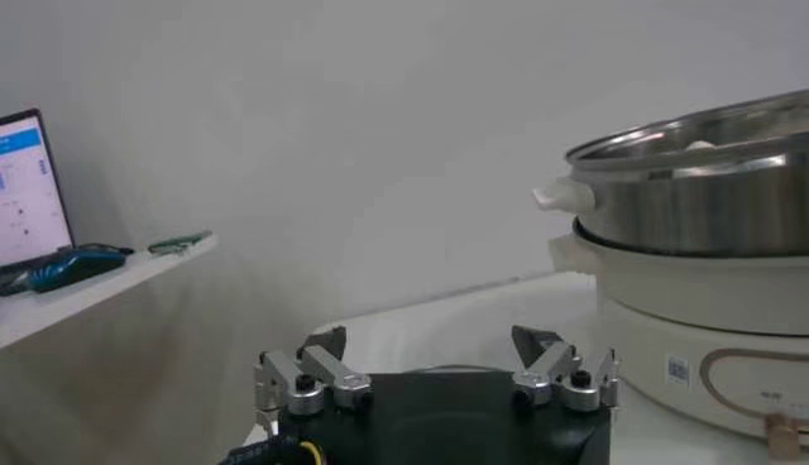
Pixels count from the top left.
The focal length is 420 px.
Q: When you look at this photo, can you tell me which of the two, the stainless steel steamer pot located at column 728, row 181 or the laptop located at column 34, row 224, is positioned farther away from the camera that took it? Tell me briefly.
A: The laptop, I'd say.
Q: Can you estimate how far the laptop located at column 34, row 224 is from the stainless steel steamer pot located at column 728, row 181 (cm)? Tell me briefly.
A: ~88.4 cm
